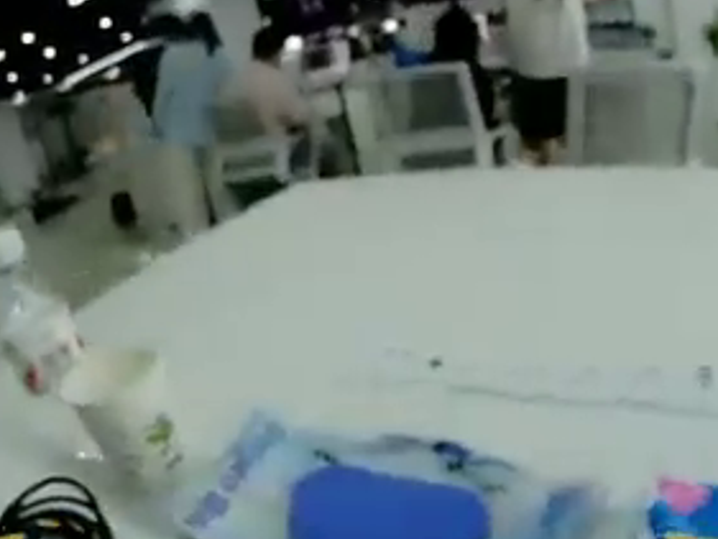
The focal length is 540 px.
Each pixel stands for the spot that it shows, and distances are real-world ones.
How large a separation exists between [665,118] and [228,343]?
1364 millimetres

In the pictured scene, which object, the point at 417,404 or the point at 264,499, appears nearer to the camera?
the point at 264,499

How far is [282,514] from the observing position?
273mm

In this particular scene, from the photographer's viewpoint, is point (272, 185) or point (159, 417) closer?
point (159, 417)

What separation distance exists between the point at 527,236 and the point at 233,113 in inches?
100.68

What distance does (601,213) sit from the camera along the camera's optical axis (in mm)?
622

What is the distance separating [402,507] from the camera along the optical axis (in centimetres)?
25.4

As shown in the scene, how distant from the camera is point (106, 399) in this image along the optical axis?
10.92 inches

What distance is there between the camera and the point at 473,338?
1.367 ft

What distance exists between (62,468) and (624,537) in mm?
377

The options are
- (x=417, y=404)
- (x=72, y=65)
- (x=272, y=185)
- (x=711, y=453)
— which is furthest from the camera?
(x=72, y=65)

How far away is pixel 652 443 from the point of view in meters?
0.266

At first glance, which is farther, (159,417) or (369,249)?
(369,249)

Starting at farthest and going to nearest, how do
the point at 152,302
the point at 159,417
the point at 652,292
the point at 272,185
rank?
the point at 272,185 > the point at 152,302 > the point at 652,292 > the point at 159,417

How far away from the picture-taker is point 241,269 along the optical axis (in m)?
0.679

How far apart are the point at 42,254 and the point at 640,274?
464.7 centimetres

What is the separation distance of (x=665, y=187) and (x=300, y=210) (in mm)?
579

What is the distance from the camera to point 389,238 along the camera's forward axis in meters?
0.673

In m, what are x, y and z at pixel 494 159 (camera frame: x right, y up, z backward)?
(0.580, 0.476, -2.248)

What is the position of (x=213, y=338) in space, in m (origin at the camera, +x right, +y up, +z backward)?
(-0.141, -0.066, -0.508)

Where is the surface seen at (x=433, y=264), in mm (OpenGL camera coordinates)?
(78, 6, -570)

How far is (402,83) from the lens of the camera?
2.232 meters

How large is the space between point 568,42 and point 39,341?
233.8 centimetres
